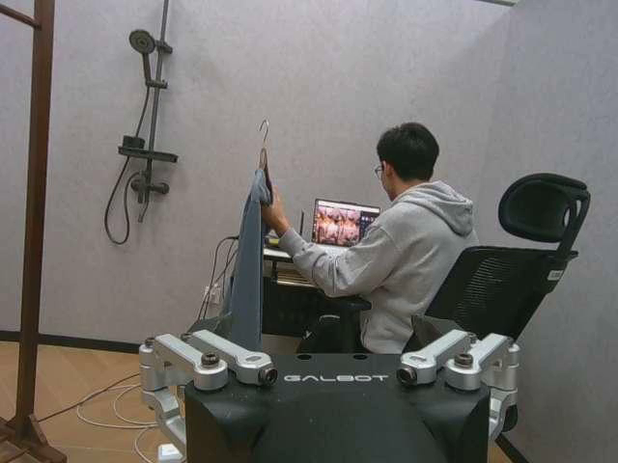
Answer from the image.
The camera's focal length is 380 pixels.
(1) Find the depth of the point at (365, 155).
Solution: roughly 212.0 cm
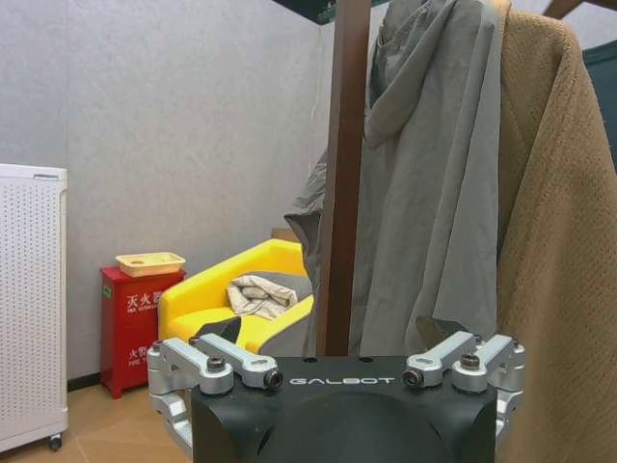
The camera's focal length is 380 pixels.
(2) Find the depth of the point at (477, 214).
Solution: roughly 31.4 cm
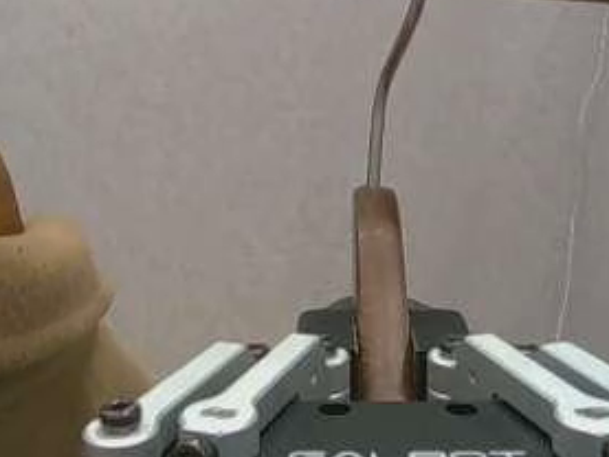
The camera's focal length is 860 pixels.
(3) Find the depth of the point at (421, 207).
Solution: roughly 212.1 cm
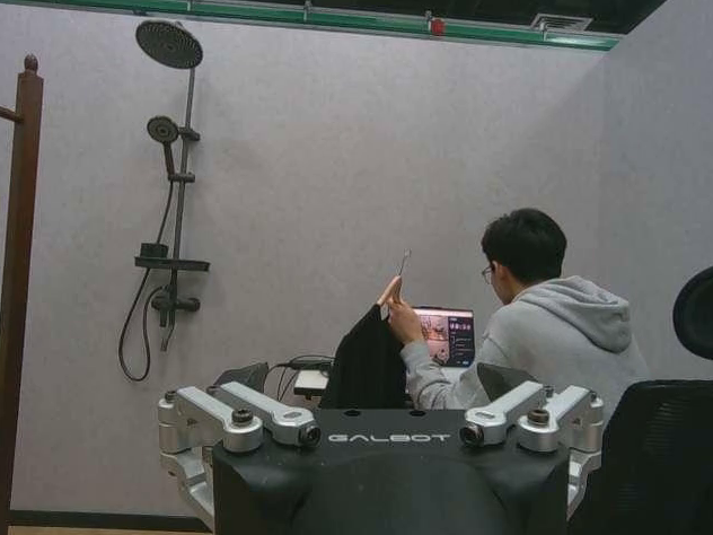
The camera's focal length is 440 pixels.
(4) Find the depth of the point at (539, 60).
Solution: roughly 201.7 cm
